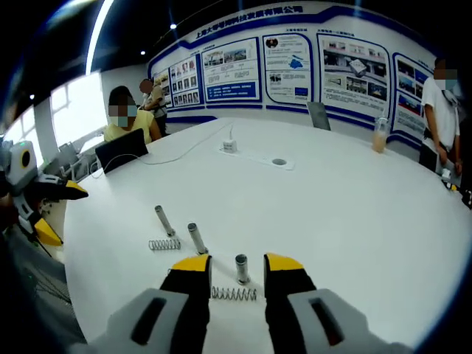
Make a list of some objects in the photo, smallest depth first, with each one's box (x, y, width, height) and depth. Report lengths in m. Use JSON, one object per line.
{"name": "metal spring", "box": [211, 286, 46, 15], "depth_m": 0.150}
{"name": "metal cylindrical pin", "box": [235, 254, 15, 31], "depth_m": 0.155}
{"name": "metal cylindrical pin", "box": [187, 223, 21, 31], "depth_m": 0.173}
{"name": "metal cylindrical pin", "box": [155, 205, 21, 32], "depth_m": 0.202}
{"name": "metal spring", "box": [148, 239, 33, 12], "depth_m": 0.215}
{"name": "black laptop", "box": [95, 128, 53, 46], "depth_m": 0.476}
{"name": "white power adapter", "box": [223, 139, 14, 14], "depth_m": 0.489}
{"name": "gray chair", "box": [306, 102, 25, 29], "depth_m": 0.961}

